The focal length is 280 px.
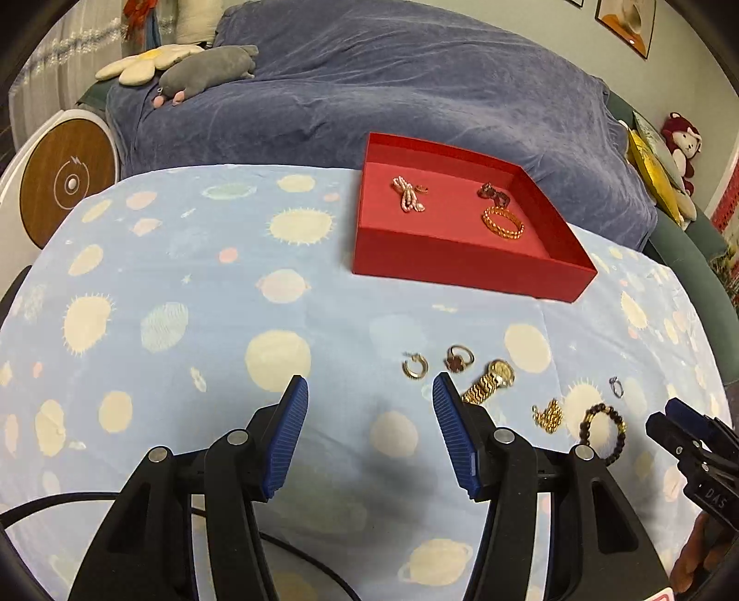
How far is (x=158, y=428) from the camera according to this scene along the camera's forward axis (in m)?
0.14

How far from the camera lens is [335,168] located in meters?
0.36

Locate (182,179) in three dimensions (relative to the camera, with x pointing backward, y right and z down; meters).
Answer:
(-0.314, -0.272, -0.189)

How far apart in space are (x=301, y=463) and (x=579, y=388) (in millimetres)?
232

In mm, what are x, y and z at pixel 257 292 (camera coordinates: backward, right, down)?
(-214, -90, -14)

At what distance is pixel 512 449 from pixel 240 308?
19.9cm

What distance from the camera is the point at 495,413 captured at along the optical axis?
17.9 centimetres

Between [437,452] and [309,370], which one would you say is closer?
[437,452]

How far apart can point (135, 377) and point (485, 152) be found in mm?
903

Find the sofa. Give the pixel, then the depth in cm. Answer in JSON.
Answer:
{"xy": [416, 92], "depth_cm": 80.3}

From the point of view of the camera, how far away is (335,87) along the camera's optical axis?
0.76 meters

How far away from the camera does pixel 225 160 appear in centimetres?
72.5

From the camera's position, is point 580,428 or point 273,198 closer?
point 580,428

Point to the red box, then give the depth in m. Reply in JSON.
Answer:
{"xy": [461, 270], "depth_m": 0.231}

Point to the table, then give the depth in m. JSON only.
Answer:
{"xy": [193, 286], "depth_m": 0.208}

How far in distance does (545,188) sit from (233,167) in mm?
874

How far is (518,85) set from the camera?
2.719 ft

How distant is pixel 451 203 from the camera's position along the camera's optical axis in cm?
34.0

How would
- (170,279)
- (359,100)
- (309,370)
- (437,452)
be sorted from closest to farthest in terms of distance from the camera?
1. (437,452)
2. (309,370)
3. (170,279)
4. (359,100)

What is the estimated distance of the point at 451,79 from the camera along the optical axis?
0.82 m
